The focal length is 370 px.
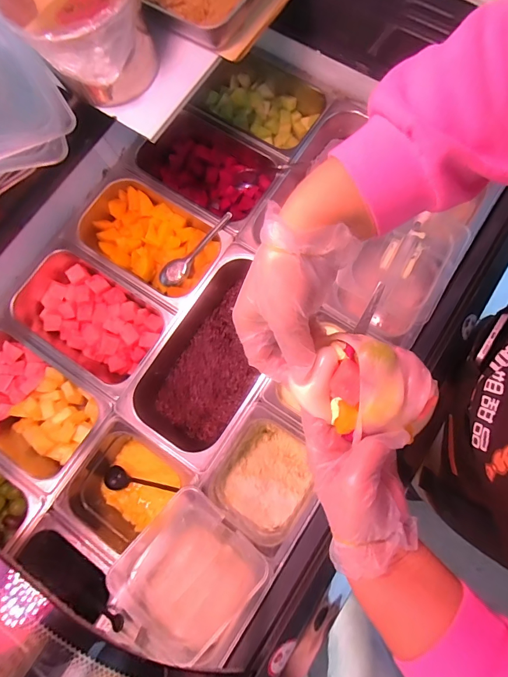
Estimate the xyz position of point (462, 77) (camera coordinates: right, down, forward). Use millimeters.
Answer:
(131, -164, 211)

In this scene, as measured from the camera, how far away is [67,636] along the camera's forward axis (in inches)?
16.22

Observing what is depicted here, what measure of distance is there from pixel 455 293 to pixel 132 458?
60.0cm

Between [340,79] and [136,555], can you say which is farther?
[340,79]

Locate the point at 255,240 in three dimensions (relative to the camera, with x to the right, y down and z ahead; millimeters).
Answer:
(6, -166, 614)

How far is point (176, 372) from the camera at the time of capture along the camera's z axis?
666mm

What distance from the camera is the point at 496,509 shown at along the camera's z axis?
268 mm

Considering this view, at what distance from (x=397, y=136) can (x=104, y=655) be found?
0.547 meters

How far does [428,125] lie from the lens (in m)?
0.217

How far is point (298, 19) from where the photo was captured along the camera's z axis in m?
0.570

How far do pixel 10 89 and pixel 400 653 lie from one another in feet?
2.282

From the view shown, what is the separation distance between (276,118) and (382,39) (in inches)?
9.42

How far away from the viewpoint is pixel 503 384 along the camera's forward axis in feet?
0.918

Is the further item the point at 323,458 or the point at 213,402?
the point at 213,402

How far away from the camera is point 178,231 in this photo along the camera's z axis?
68.6 cm

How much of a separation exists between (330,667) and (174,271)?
2.758 feet

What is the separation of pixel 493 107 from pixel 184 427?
587 mm

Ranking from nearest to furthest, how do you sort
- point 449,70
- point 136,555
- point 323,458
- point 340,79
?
1. point 449,70
2. point 323,458
3. point 136,555
4. point 340,79

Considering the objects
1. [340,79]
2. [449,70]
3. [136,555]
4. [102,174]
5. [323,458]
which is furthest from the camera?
[102,174]

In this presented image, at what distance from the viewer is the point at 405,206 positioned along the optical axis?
0.254 m

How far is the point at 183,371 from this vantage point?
665 millimetres

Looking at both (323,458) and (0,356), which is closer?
(323,458)

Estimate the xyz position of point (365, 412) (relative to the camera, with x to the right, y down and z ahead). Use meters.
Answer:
(0.089, 0.057, 0.288)
